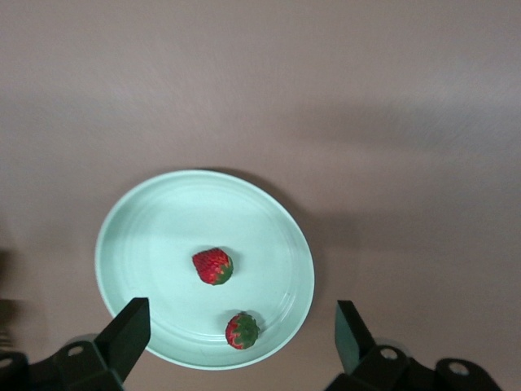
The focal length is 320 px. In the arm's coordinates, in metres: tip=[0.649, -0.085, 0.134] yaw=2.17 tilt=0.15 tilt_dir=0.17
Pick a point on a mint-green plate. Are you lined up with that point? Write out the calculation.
Mint-green plate: at (181, 213)
Where the gripper would land: (260, 236)
Offset right in the image ≈ -0.072 m
Offset up in the image ≈ 0.021 m
Image right, in the arm's axes = (cos(yaw), sin(yaw)) = (cos(2.17), sin(2.17)) = (-0.564, 0.826)
Image up, in the arm's axes = (-sin(yaw), cos(yaw)) = (-0.826, -0.564)
Move = offset right * image right + offset up * image up = -0.072 * (-0.564, 0.826) + 0.021 * (-0.826, -0.564) = (0.023, -0.071) m
New position = tip + move = (0.649, -0.085) + (0.023, -0.071) = (0.672, -0.156) m
Length of the move = sqrt(0.023^2 + (-0.071)^2) = 0.075 m
Lined up (within 0.02 m)? 0.075 >= 0.02, so no
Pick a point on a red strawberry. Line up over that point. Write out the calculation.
Red strawberry: at (214, 265)
Where the gripper would land: (260, 236)
Offset right in the image ≈ -0.038 m
Offset up in the image ≈ -0.019 m
Image right, in the arm's axes = (cos(yaw), sin(yaw)) = (cos(2.17), sin(2.17)) = (-0.564, 0.826)
Image up, in the arm's axes = (-sin(yaw), cos(yaw)) = (-0.826, -0.564)
Move = offset right * image right + offset up * image up = -0.038 * (-0.564, 0.826) + (-0.019) * (-0.826, -0.564) = (0.037, -0.021) m
New position = tip + move = (0.649, -0.085) + (0.037, -0.021) = (0.686, -0.106) m
Length of the move = sqrt(0.037^2 + (-0.021)^2) = 0.043 m
Lined up before moving (within 0.02 m)? 0.043 >= 0.02, so no
